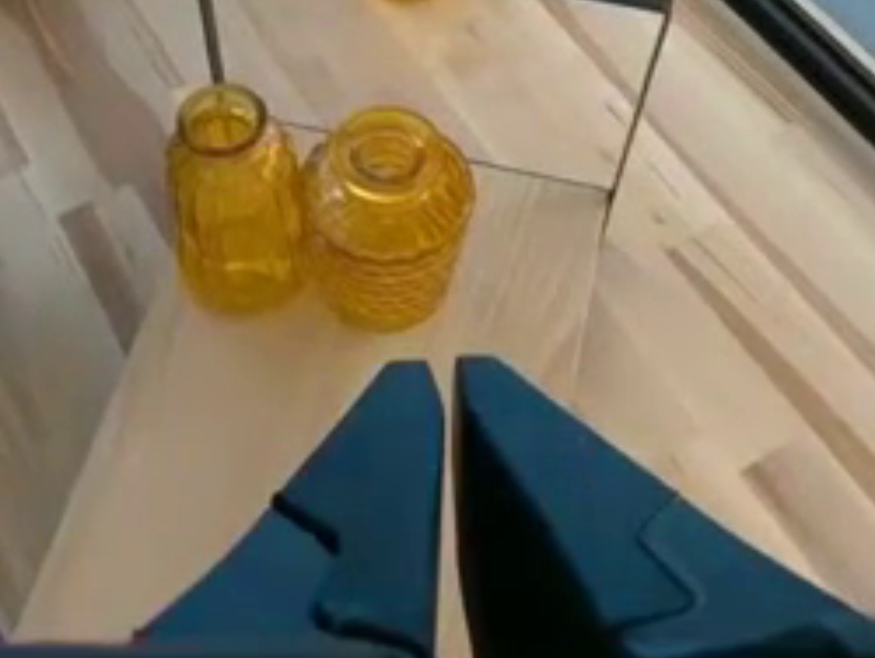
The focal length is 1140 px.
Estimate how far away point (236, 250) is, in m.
0.486
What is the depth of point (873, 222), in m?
0.596
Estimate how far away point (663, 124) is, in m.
0.635
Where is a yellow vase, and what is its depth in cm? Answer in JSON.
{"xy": [232, 162], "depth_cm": 45.2}
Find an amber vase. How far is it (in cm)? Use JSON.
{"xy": [390, 190], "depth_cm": 44.8}
